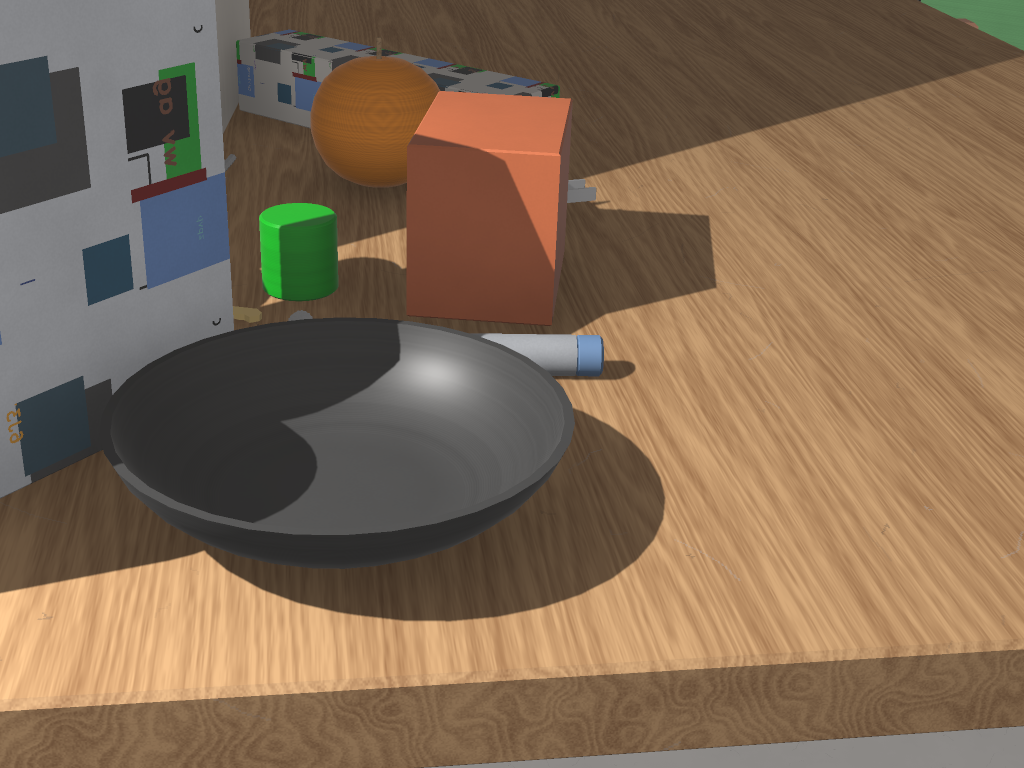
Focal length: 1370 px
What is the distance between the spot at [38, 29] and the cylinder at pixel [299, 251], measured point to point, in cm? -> That's roughly 18.0 centimeters.
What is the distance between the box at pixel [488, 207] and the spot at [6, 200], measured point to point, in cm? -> That's roughly 19.2 centimeters.
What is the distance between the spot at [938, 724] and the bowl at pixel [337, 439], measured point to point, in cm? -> That's roughly 19.9 centimeters.
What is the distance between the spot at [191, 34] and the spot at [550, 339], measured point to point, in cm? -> That's roughly 16.1 centimeters.
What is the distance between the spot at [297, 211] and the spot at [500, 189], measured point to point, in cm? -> That's roughly 9.1 centimeters.
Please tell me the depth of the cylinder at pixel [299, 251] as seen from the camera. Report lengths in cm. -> Looks like 54.2 centimeters.
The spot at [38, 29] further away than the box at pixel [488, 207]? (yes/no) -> No.
